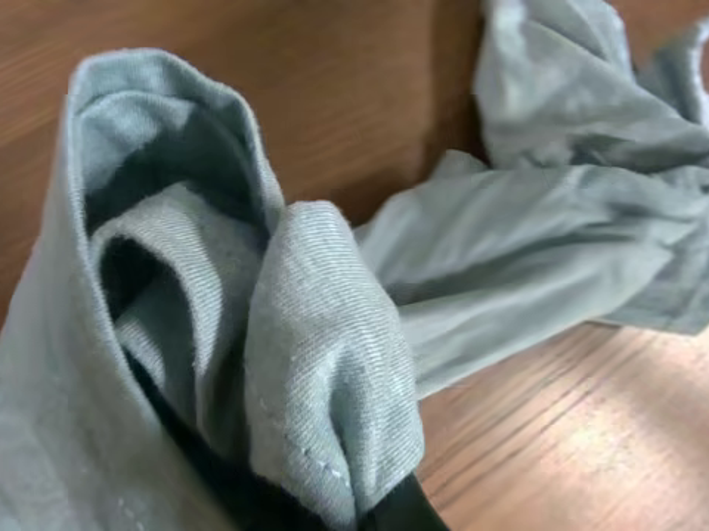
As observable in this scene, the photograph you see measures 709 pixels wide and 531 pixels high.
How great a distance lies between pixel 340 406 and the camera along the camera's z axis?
7.4 cm

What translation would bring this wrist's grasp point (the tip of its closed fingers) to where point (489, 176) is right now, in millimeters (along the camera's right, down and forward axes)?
(65, -76, 130)

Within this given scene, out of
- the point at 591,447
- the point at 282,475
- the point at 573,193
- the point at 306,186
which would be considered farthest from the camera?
the point at 591,447

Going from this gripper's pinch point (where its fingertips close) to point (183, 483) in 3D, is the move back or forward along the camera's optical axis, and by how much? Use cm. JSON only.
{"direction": "back", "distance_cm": 1.7}

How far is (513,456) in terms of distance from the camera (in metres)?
0.26

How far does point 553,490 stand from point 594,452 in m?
0.03

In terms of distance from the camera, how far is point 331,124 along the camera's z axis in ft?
0.79

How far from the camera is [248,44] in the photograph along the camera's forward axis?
0.752 ft

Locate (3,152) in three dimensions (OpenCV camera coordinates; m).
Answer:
(-0.150, -0.048, 0.202)

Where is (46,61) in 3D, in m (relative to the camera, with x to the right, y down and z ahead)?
(-0.135, -0.089, 0.207)

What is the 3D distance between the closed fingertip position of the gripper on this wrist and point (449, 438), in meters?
0.18

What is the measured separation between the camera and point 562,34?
23.2cm

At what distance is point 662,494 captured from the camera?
0.29m

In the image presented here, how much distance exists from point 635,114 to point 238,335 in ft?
0.72

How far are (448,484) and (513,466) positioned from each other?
0.130ft

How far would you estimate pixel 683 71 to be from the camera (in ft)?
0.76

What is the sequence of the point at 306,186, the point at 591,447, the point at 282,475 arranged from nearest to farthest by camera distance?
the point at 282,475 → the point at 306,186 → the point at 591,447

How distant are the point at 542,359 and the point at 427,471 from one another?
0.293 feet

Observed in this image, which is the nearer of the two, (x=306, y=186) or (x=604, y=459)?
(x=306, y=186)

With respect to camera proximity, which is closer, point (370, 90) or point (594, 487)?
point (370, 90)

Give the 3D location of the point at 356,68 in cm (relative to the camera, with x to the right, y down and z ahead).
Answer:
(0.1, -10.0, 24.3)

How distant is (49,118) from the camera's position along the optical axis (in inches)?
8.15

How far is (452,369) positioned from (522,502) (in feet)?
0.35

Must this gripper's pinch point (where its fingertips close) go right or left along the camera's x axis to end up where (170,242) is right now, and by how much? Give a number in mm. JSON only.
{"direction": "left", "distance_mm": 31}

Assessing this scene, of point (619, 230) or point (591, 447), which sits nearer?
point (619, 230)

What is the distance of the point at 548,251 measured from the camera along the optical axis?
0.21 meters

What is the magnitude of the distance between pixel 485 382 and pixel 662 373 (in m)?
0.12
